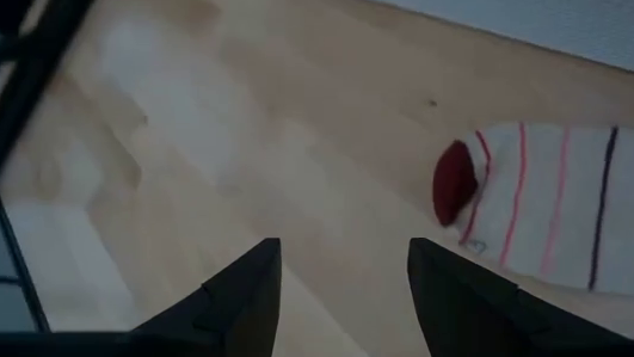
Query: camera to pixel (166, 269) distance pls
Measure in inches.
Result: 13.1
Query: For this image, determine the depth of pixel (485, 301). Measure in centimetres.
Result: 6.8
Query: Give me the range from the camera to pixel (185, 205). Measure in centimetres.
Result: 33.7
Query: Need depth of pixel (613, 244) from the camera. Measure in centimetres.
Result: 18.9
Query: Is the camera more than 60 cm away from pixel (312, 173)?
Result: nope
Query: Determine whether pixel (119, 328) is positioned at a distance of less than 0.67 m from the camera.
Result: yep
